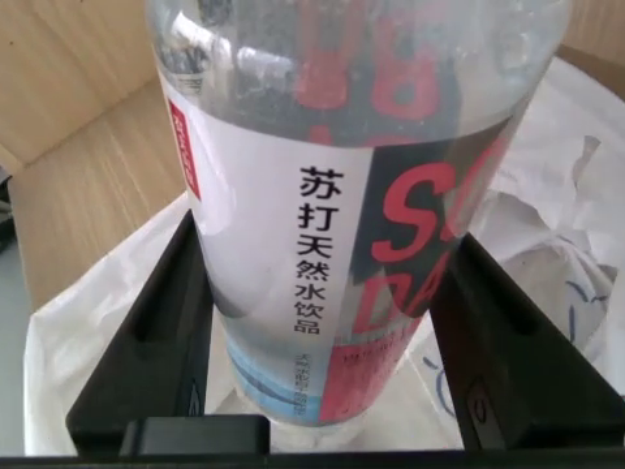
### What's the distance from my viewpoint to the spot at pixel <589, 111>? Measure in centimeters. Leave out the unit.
18.1

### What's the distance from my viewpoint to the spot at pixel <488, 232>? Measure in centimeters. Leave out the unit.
26.4

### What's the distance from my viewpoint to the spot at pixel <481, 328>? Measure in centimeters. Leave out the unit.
8.4

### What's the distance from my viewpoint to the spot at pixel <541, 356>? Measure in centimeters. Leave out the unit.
7.7

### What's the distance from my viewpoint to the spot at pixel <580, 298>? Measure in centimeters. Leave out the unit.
23.6

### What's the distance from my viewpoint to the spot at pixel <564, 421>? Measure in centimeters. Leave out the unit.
6.7

